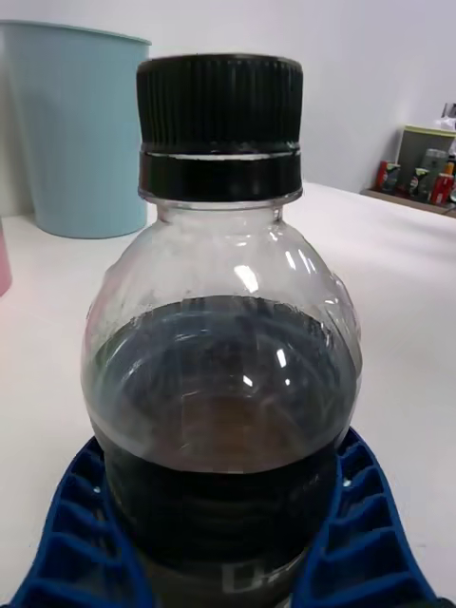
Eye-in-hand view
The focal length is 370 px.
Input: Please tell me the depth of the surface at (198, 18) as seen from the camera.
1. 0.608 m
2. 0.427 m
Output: 1.
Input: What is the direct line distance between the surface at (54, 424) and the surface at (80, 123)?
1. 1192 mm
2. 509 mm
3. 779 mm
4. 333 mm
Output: 4.
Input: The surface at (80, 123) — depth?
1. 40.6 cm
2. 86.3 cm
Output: 1.
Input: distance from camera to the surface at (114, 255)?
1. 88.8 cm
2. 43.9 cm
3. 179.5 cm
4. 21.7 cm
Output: 2.
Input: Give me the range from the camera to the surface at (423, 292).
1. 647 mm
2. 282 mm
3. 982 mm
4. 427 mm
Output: 4.
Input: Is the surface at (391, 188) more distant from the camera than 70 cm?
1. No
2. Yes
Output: 2.
